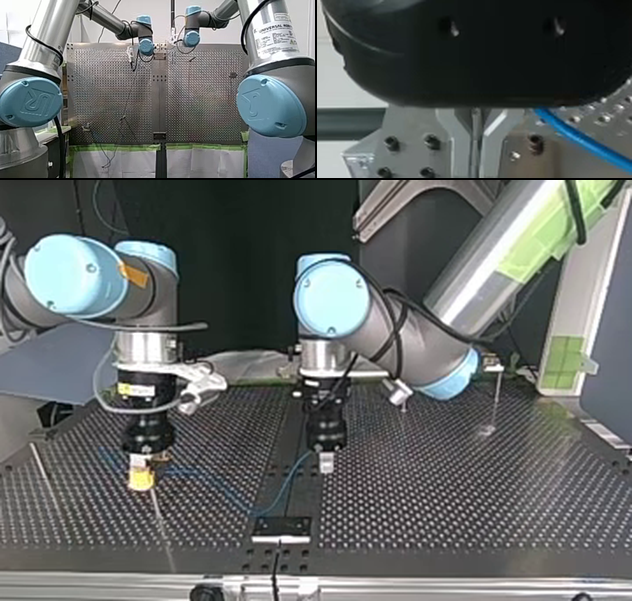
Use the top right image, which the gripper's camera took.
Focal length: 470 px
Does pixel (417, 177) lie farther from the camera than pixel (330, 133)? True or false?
false

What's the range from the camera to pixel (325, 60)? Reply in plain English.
Approximately 162.5 cm.

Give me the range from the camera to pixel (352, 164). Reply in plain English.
About 36.4 cm.

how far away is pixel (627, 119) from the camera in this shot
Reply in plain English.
Maybe 33.9 cm.

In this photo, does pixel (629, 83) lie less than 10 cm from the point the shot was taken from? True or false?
false

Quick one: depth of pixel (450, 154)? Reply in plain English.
Maybe 32.6 cm.

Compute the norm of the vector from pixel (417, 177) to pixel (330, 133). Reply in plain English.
13.4 cm or so.

